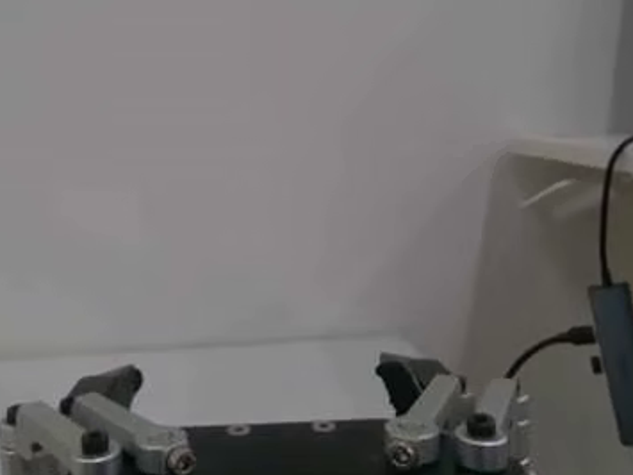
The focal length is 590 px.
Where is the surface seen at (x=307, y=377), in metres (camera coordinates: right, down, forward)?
(-0.011, 0.134, 0.575)

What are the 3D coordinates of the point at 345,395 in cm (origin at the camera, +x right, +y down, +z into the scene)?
(2.4, 14.3, 54.8)

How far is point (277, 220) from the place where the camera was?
620 mm

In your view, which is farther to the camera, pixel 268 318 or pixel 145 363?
pixel 268 318

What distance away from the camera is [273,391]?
0.543m

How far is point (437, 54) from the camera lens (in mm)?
618

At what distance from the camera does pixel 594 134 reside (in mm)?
689

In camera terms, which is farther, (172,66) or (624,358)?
(172,66)

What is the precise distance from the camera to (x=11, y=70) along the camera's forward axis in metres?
0.512

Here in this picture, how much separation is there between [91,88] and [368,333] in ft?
1.296

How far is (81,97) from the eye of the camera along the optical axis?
0.535 metres

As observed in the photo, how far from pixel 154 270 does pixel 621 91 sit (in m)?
0.535

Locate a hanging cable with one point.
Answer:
(616,341)

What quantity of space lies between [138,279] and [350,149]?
10.15 inches

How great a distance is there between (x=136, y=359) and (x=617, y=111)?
581 mm

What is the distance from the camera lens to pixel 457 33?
24.31 inches

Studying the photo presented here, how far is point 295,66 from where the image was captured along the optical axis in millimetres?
583

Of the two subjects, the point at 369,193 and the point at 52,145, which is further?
the point at 369,193
